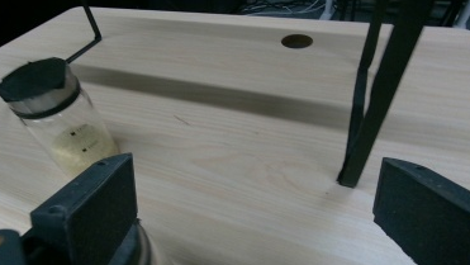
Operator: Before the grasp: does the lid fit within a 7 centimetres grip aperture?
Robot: yes
